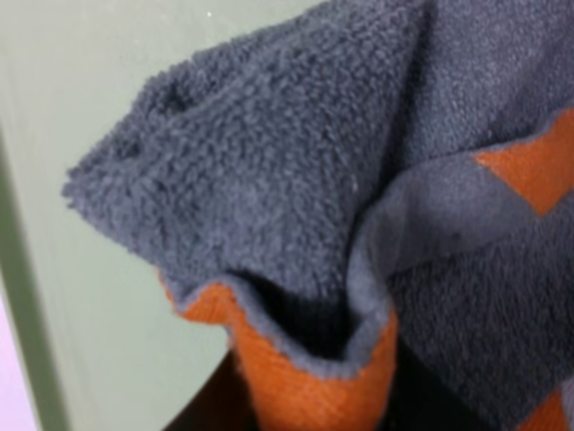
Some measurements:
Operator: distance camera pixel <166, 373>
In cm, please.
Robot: 23.0 centimetres
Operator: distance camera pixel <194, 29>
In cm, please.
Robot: 19.0 centimetres
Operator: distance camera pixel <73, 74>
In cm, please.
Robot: 20.1 centimetres
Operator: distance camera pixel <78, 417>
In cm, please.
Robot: 24.4 centimetres
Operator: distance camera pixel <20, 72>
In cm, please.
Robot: 20.4 centimetres
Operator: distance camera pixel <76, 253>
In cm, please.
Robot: 22.1 centimetres
